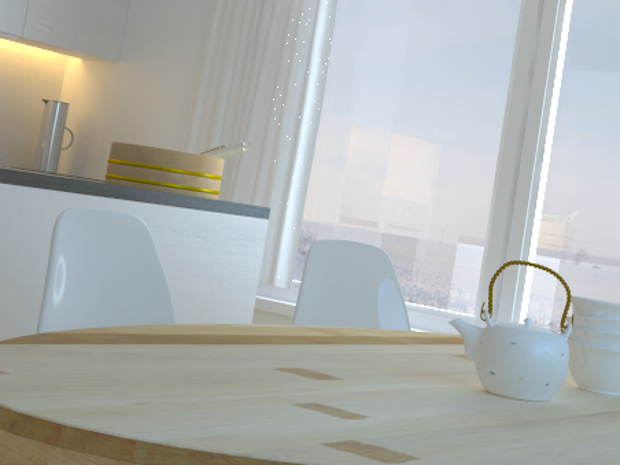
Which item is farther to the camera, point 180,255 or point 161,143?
point 161,143

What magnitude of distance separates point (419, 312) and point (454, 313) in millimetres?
173

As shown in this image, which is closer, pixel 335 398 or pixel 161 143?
pixel 335 398

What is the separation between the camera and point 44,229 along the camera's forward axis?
3466 millimetres

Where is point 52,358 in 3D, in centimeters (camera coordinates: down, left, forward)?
(16, 33, 164)

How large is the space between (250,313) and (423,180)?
4.20 feet

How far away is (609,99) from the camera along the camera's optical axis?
4.65 m

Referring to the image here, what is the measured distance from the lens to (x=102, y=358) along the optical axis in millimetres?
1699

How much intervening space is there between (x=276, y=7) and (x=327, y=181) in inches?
32.5

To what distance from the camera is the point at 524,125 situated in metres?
4.88

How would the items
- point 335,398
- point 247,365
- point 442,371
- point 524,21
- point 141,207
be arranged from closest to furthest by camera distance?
point 335,398, point 247,365, point 442,371, point 141,207, point 524,21

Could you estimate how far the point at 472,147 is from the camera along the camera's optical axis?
16.5 ft

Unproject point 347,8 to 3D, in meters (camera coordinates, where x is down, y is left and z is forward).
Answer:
(-1.02, -0.17, 5.48)

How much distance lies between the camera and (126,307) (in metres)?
2.73

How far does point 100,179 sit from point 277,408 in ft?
15.9

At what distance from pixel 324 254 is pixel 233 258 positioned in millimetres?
898

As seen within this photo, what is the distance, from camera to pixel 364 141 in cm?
536

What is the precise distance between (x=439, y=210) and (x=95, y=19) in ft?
6.89

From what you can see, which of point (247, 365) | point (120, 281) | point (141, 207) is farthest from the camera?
point (141, 207)

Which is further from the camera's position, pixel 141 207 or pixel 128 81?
pixel 128 81

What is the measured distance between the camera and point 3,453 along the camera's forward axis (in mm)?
1277

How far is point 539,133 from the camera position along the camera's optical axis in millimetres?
4799

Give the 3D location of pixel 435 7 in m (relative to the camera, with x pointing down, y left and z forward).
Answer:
(-0.97, -0.54, 5.19)
